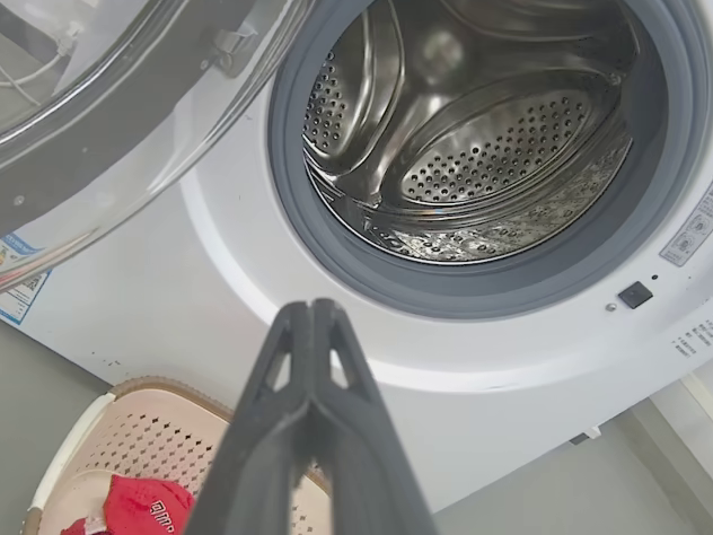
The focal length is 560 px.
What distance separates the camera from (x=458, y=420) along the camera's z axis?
0.604m

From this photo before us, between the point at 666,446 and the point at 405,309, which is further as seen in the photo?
the point at 666,446

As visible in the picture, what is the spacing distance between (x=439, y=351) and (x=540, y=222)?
0.531ft

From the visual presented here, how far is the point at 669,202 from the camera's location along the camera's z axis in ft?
1.576

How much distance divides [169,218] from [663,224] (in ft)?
1.423

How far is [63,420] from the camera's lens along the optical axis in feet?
1.923

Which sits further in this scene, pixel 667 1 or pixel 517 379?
pixel 517 379

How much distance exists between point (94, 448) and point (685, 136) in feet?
1.968

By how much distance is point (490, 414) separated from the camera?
1.955 ft

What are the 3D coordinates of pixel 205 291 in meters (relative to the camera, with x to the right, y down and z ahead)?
(-0.149, 0.024, 0.538)

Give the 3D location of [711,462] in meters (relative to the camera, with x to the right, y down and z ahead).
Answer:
(1.153, 0.635, 1.828)

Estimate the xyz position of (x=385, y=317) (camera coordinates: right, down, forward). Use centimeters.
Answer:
(2.8, 5.1, 56.0)

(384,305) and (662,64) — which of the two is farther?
(384,305)

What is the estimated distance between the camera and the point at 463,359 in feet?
1.902

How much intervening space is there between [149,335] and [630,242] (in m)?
0.475

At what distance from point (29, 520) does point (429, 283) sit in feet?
1.274

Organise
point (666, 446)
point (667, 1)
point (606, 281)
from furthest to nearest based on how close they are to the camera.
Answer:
point (666, 446) > point (606, 281) > point (667, 1)

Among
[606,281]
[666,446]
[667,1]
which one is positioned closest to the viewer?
[667,1]

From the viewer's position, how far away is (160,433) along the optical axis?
1.834ft

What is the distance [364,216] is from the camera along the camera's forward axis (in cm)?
55.0

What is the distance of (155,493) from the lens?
0.548m

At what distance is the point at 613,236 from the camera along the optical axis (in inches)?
19.74

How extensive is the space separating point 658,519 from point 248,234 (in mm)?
1463
